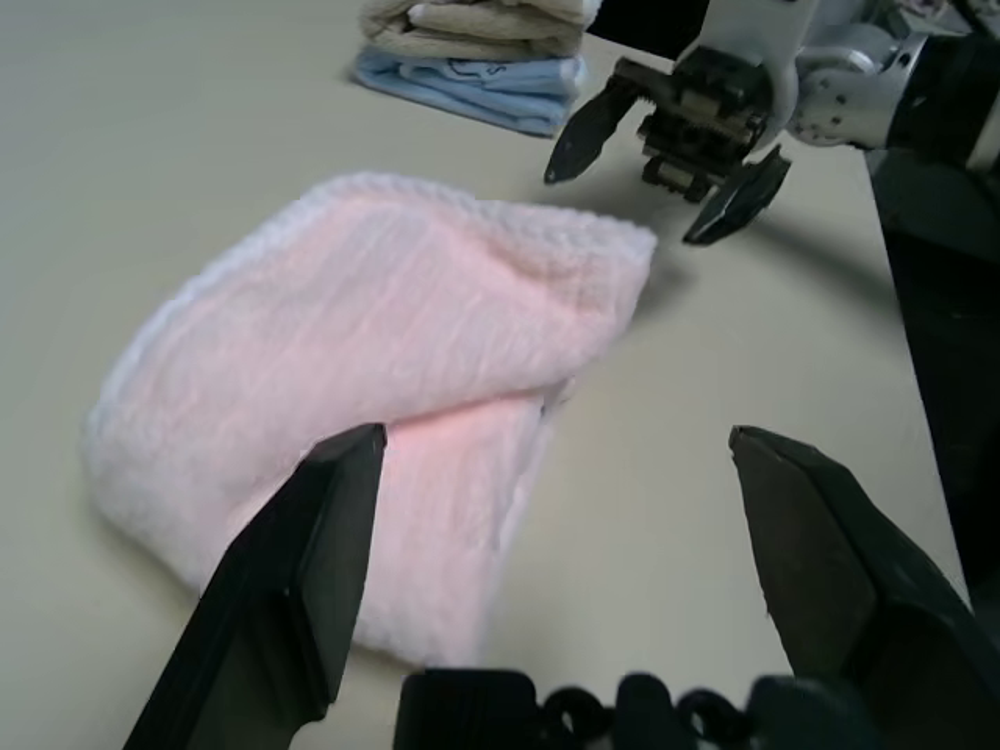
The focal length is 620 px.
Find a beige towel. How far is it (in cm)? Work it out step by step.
Position in the image: (491, 30)
Endpoints: (363, 30), (583, 30)
Apparent span = 583 − 363 = 220 px
True span ≈ 15.6 cm
Depth = focal length × true span / apparent span = 620 × 15.6 / 220 = 44.0 cm
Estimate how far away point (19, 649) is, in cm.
17.4
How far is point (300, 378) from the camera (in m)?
0.175
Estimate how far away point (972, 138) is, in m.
0.295
